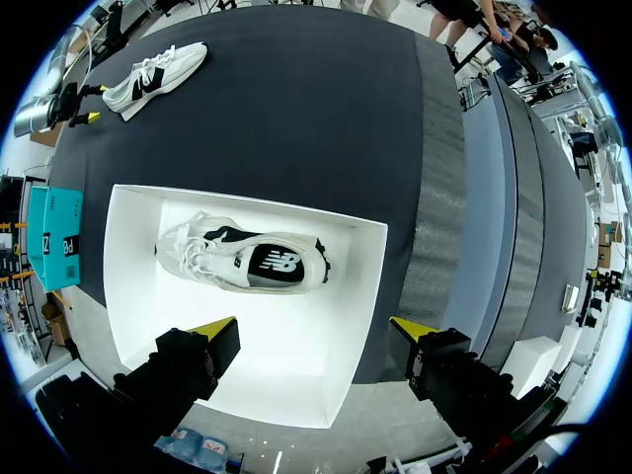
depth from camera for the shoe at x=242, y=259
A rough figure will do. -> Roughly 24 cm
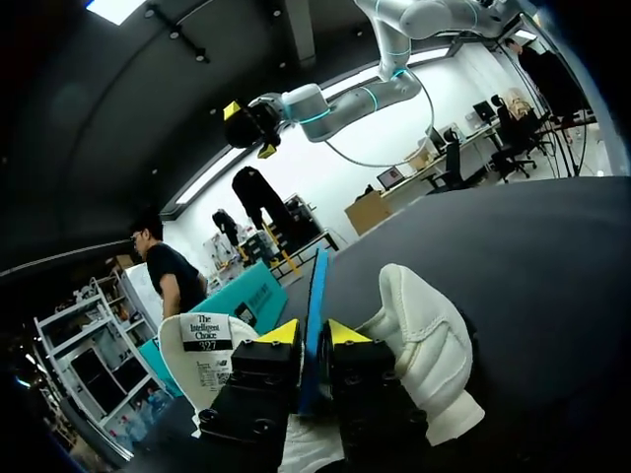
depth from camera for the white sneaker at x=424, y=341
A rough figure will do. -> Roughly 7 cm
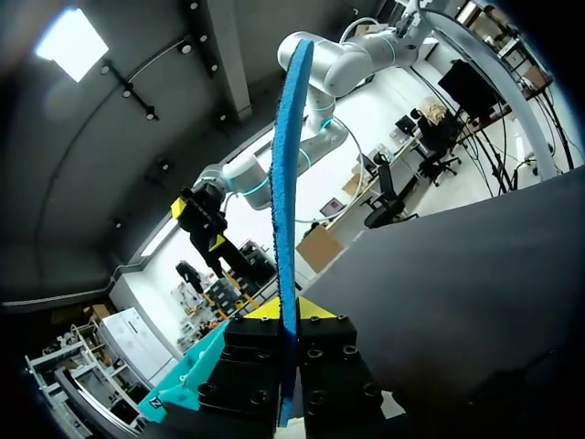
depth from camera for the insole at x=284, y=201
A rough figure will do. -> Roughly 7 cm
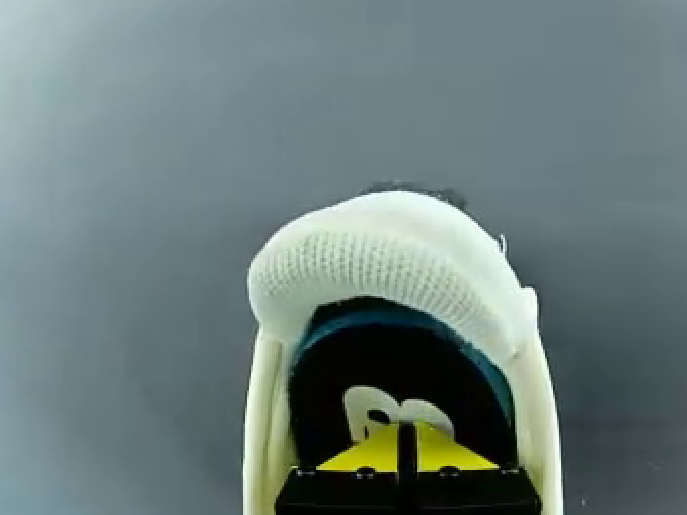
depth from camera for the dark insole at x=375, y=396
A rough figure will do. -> Roughly 10 cm
